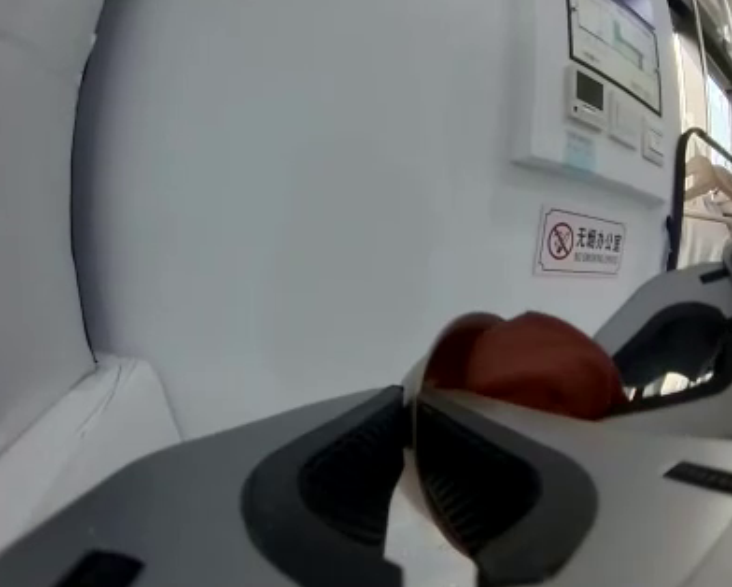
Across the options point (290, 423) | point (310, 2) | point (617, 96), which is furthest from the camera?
point (617, 96)

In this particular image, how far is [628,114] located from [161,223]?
0.759 meters

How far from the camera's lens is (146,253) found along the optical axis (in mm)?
310

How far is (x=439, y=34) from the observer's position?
0.290 m

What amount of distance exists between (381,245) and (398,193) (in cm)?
7.4

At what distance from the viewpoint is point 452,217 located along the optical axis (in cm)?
37.5

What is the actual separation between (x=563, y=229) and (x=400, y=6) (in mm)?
443

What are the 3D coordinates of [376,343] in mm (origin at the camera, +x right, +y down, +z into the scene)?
(14, 72, 407)

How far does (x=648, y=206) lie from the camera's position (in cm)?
43.0

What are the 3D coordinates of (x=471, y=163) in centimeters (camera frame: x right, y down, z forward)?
(15.0, -18.5, 35.7)

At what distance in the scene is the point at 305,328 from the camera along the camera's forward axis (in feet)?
1.247

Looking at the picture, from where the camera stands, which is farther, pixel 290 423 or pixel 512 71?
pixel 512 71

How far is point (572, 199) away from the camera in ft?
1.312

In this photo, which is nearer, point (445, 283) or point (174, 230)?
point (174, 230)

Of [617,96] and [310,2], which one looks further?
[617,96]

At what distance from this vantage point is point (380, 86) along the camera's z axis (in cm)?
30.5

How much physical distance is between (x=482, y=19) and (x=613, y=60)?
0.868 feet

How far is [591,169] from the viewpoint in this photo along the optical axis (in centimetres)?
33.9

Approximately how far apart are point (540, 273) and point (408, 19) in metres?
0.454

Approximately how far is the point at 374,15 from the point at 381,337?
17.82 inches

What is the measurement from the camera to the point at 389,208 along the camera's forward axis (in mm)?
356

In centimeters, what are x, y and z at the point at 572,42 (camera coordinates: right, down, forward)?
(32.5, -39.5, 27.0)

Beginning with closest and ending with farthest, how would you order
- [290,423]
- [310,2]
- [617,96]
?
1. [290,423]
2. [310,2]
3. [617,96]
